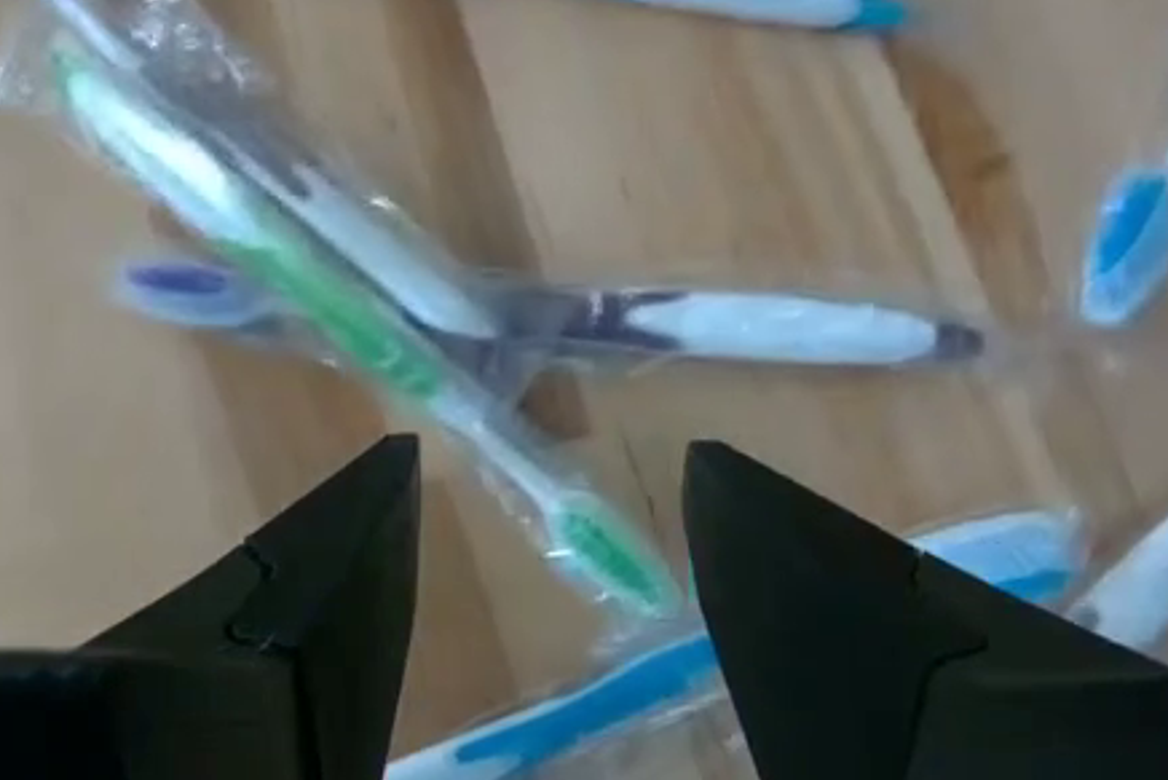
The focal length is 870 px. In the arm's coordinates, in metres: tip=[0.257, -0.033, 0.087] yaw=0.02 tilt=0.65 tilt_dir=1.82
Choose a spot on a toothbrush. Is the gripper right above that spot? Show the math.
Toothbrush: at (1145, 229)
Where the gripper would land: (587, 529)
Gap right in the image ≈ 0.108 m
Gap up in the image ≈ 0.054 m
Image right, in the arm's axes = (cos(yaw), sin(yaw)) = (cos(0.02), sin(0.02)) = (1.000, 0.020)
Image up, in the arm's axes = (-sin(yaw), cos(yaw)) = (-0.020, 1.000)
Move = gap right × image right + gap up × image up = 0.108 × (1.000, 0.020) + 0.054 × (-0.020, 1.000) = (0.107, 0.056) m
Goal = tip + move = (0.257, -0.033) + (0.107, 0.056) = (0.364, 0.023) m
Distance to move = √(0.107² + 0.056²) = 0.121 m
Lined up (within 0.02 m)? 0.121 ≥ 0.02, so no
